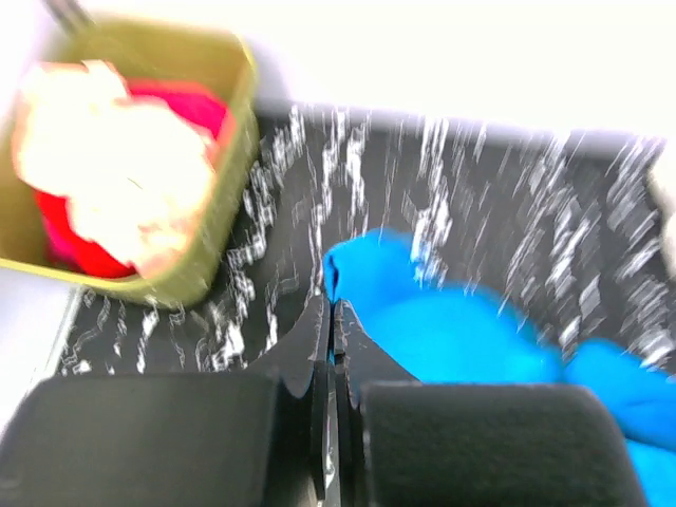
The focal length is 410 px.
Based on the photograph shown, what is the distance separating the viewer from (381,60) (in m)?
0.605

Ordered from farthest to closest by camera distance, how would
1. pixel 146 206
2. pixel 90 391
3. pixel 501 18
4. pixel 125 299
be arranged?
pixel 125 299, pixel 501 18, pixel 146 206, pixel 90 391

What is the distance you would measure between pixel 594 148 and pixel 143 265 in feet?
2.387

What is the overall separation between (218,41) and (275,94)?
0.151 m

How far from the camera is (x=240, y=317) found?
584mm

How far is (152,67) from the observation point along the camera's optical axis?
63.1 centimetres

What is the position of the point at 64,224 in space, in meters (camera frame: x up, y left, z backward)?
(0.043, 0.355, -0.527)

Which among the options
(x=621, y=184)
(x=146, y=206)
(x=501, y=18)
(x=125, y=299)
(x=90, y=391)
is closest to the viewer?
(x=90, y=391)

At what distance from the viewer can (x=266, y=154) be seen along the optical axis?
679mm

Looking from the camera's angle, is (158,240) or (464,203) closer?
(158,240)

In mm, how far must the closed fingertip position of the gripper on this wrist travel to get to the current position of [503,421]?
118

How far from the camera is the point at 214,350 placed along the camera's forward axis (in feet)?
1.863

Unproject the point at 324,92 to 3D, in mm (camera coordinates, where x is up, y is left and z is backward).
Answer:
(273, 24, -679)

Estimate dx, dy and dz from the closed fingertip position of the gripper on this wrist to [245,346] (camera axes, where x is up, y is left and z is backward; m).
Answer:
(-0.105, 0.128, -0.420)

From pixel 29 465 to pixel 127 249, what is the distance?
0.526m

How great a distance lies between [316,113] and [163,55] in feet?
0.822

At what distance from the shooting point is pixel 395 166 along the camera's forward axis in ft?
2.213

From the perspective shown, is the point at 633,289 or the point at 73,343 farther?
the point at 633,289

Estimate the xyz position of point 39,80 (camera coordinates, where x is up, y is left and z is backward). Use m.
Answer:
(0.229, 0.389, -0.529)

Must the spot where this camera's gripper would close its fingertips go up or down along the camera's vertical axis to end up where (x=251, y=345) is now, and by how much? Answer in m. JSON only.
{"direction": "down", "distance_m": 0.103}

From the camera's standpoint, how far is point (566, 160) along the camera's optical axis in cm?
68.5

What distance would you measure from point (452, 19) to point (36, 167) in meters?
0.566

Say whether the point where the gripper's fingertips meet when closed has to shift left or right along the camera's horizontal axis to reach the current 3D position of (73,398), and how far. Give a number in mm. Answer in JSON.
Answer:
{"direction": "left", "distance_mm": 19}

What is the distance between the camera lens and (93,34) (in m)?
0.574

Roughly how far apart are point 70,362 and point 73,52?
431 millimetres

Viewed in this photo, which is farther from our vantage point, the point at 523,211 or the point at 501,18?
the point at 523,211

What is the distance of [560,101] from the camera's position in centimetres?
64.6
